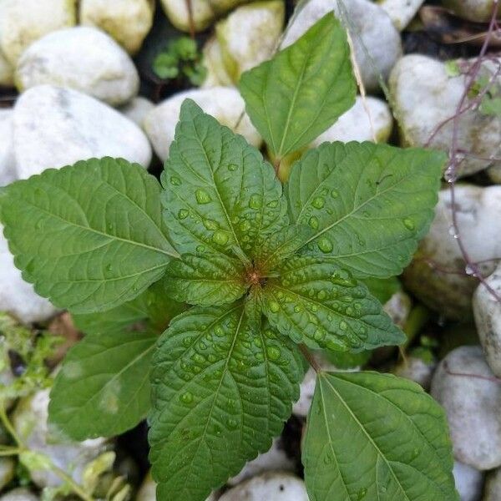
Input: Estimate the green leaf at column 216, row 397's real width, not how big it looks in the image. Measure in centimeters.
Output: approx. 3.6 centimeters
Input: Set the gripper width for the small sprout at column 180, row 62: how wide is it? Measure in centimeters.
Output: approx. 1.7 centimeters
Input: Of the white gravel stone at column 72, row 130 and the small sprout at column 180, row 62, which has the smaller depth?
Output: the white gravel stone
